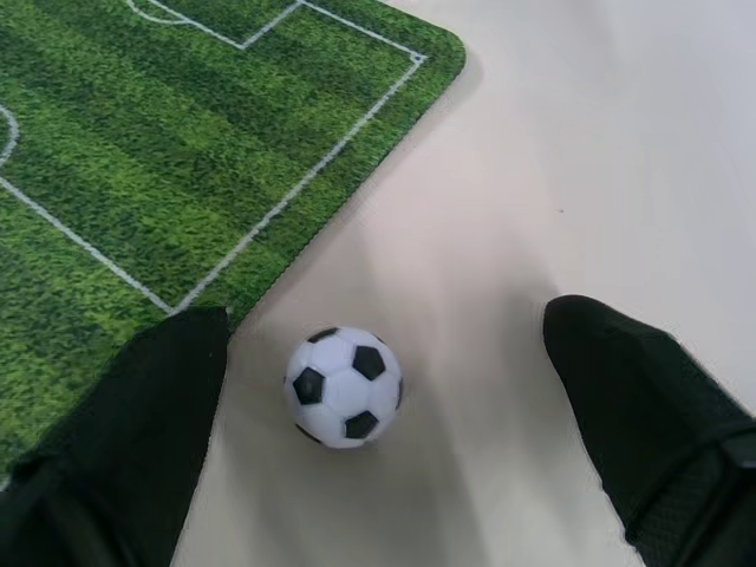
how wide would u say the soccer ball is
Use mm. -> Roughly 22 millimetres.
